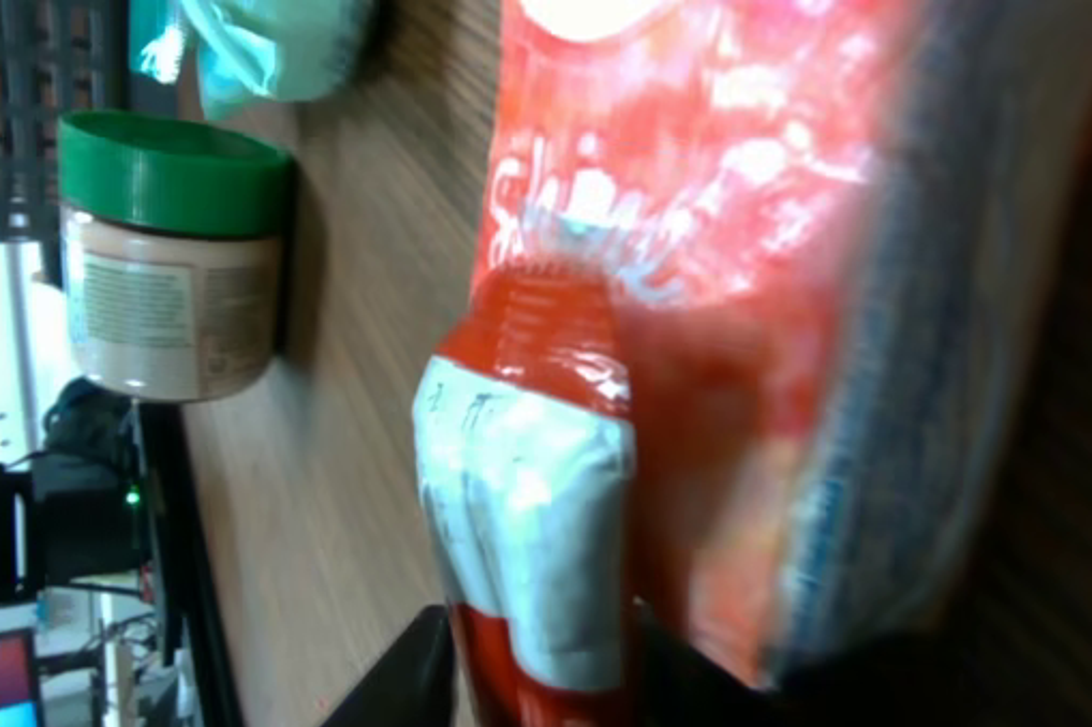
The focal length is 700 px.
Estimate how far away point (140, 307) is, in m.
0.209
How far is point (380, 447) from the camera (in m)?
0.178
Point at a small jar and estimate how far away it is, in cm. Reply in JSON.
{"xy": [172, 183], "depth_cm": 19.8}
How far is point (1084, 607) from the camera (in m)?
0.055
